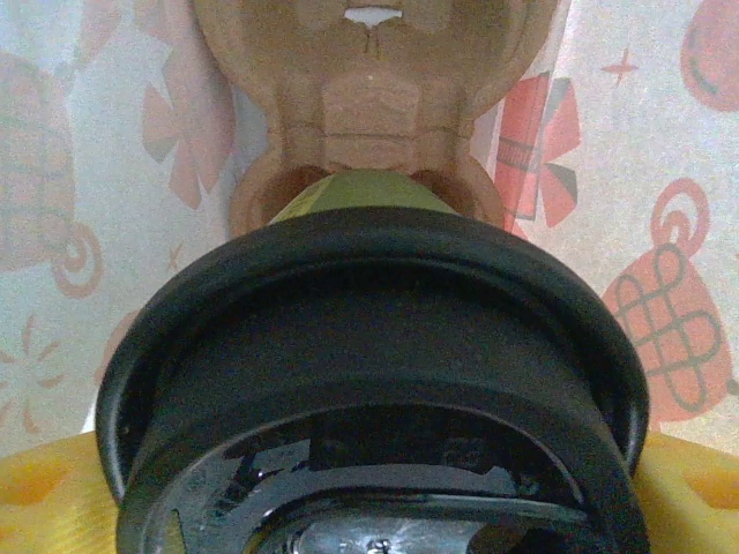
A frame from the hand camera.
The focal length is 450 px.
**Question:** Which is nearer in depth, the spot at (x=413, y=58) or the spot at (x=170, y=525)? Reply in plain English.
**Answer:** Of the two, the spot at (x=413, y=58) and the spot at (x=170, y=525), the one nearest the camera is the spot at (x=170, y=525).

**Question:** Which is nearer in depth, the spot at (x=277, y=249) or the spot at (x=423, y=37)? Reply in plain English.
**Answer:** Of the two, the spot at (x=277, y=249) and the spot at (x=423, y=37), the one nearest the camera is the spot at (x=277, y=249).

**Question:** Would the spot at (x=50, y=483) be more than 16 cm from the camera in this shot? (yes/no)
**Answer:** no

**Question:** How far away from the viewer does the spot at (x=525, y=489) sit? I need it in centimetres. Reply in plain English.
**Answer:** From where the picture was taken, the spot at (x=525, y=489) is about 6.1 cm away.

